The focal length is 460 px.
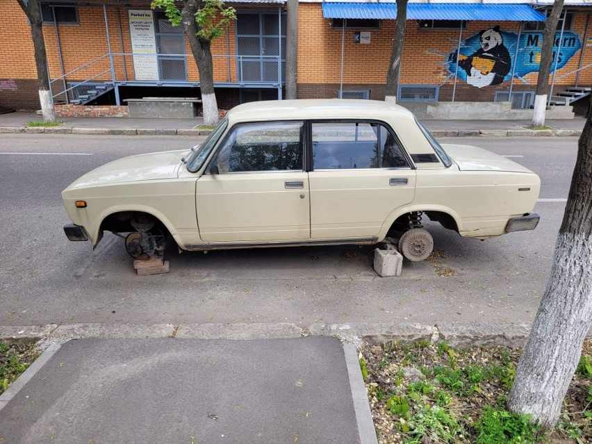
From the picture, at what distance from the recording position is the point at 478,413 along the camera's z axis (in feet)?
9.52

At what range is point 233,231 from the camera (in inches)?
182

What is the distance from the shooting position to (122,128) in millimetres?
14453

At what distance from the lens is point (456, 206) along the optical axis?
4.71 meters

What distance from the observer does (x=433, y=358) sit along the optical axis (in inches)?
137

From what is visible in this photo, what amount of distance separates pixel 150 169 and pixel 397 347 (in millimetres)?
2976

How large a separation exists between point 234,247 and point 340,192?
1.23m

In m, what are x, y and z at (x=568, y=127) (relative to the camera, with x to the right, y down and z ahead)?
(9.28, -3.22, 15.59)

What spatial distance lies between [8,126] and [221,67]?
7.92 meters

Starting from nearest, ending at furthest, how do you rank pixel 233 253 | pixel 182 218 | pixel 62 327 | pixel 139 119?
pixel 62 327
pixel 182 218
pixel 233 253
pixel 139 119

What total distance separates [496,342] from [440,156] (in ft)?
6.35

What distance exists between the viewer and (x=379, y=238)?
484cm

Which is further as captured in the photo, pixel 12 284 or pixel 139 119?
pixel 139 119

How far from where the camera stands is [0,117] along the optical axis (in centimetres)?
1650

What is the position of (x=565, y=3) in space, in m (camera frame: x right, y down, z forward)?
(10.01, -8.11, 17.03)

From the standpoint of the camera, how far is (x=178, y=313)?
13.8 ft

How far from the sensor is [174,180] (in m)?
4.45

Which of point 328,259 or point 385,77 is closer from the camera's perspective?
point 328,259

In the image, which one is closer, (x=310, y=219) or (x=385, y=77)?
(x=310, y=219)

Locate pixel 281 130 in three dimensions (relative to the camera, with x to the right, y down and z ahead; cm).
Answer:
(-15, -91, 456)

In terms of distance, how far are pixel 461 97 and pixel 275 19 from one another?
8.35 m

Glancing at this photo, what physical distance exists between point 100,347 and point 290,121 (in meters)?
2.64

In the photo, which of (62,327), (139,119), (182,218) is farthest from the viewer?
(139,119)
